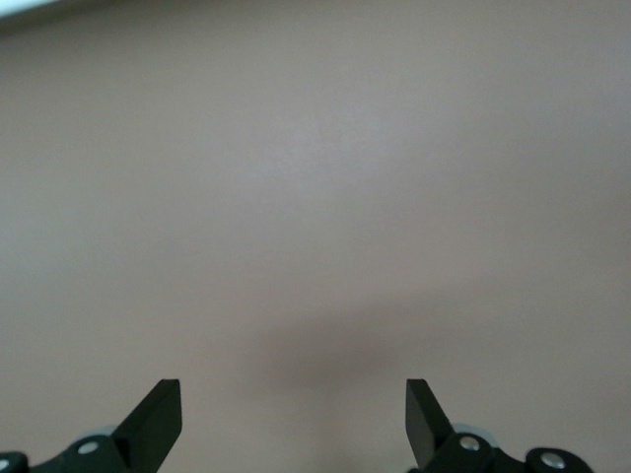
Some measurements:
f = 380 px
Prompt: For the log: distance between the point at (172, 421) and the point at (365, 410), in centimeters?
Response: ~47.7 cm

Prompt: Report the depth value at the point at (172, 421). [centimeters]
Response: ~14.5 cm

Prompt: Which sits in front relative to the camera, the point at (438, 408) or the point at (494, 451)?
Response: The point at (494, 451)

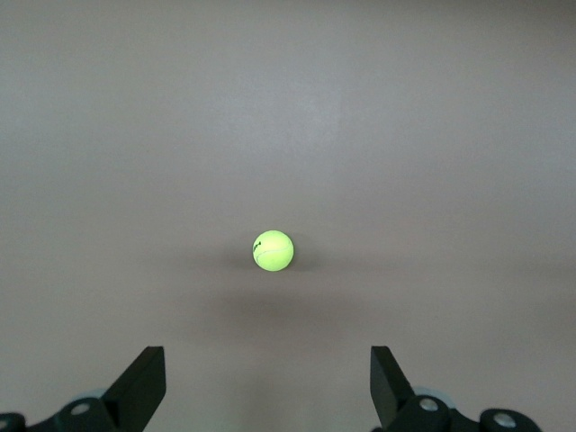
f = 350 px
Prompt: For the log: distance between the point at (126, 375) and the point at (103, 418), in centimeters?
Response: ~2.9 cm

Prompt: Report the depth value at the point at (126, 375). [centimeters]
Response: ~12.4 cm

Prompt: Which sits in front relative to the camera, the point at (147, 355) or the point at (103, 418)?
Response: The point at (103, 418)

